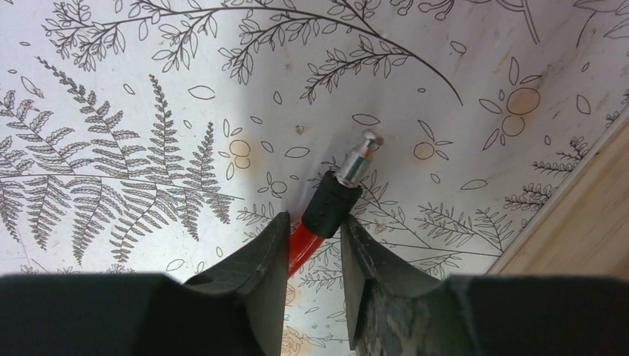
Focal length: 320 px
The camera sees the spot at pixel column 107, row 19 at a depth of 11.7 centimeters.
The depth at the spot at pixel column 237, row 288 is 6.5 centimeters.
The spot at pixel column 460, row 239 lies at roughly 15.6 centimeters from the camera.
The distance between the lens and the spot at pixel column 520, row 125 is 13.1 centimeters.
The 3D distance between the spot at pixel column 107, row 19 and the spot at pixel column 460, row 239 comes to 17.6 centimeters.
The spot at pixel column 18, row 260 is at a depth of 16.6 centimeters.
From where the picture was taken, the spot at pixel column 497, row 16 is about 11.4 centimeters away.
The distance between the lens and the spot at pixel column 81, row 119 is 13.3 centimeters.
